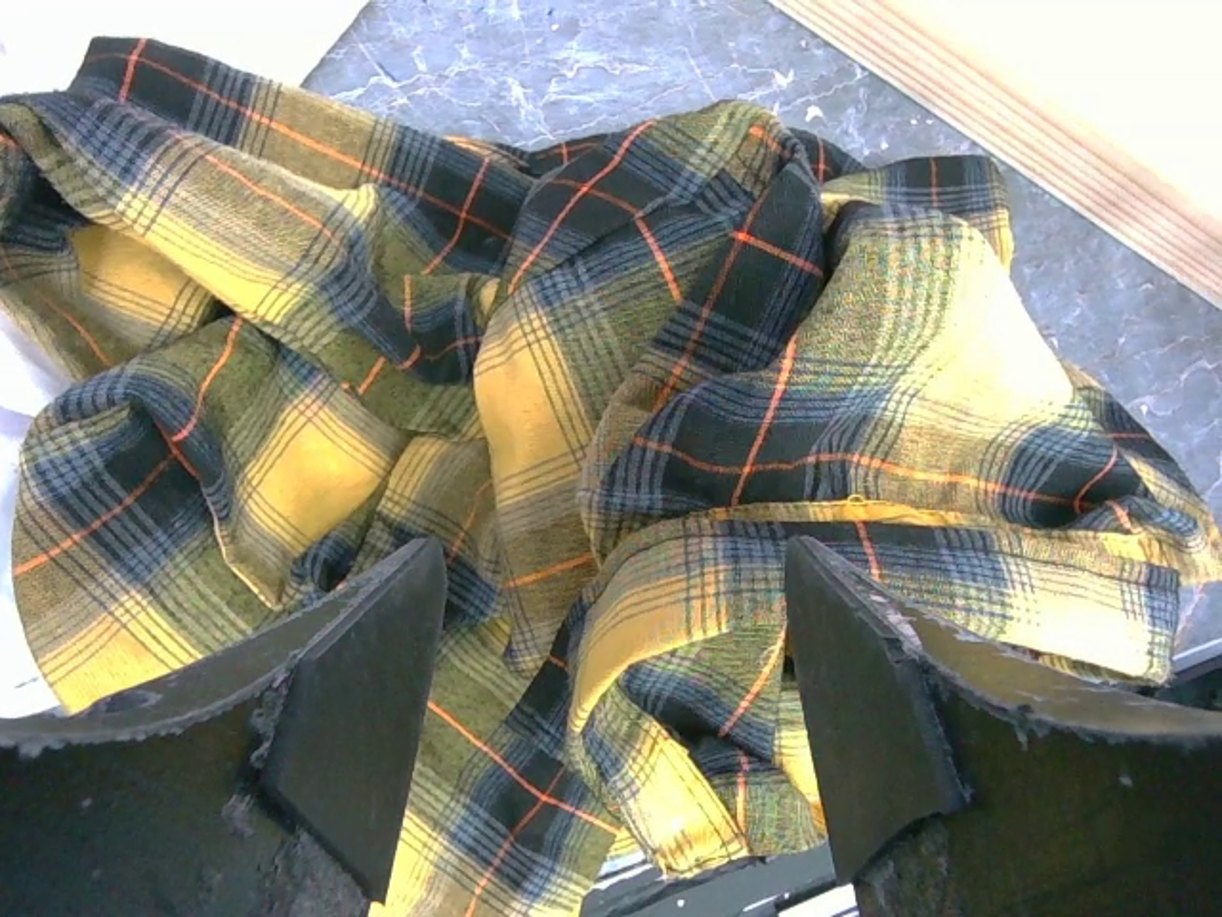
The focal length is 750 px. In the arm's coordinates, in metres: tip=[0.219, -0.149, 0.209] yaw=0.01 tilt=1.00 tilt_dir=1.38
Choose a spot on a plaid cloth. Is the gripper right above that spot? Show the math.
Plaid cloth: at (613, 363)
Going straight down, the gripper lands at: (526, 544)
Gap right in the image ≈ 0.021 m
Gap up in the image ≈ 0.054 m
Image right, in the arm's axes = (cos(yaw), sin(yaw)) = (cos(0.01), sin(0.01)) = (1.000, 0.010)
Image up, in the arm's axes = (-sin(yaw), cos(yaw)) = (-0.010, 1.000)
Move = gap right · image right + gap up · image up = 0.021 · (1.000, 0.010) + 0.054 · (-0.010, 1.000) = (0.020, 0.054) m
New position = tip + move = (0.219, -0.149) + (0.020, 0.054) = (0.239, -0.095) m
Length of the move = √(0.020² + 0.054²) = 0.058 m
Lined up (within 0.02 m)? 0.058 ≥ 0.02, so no
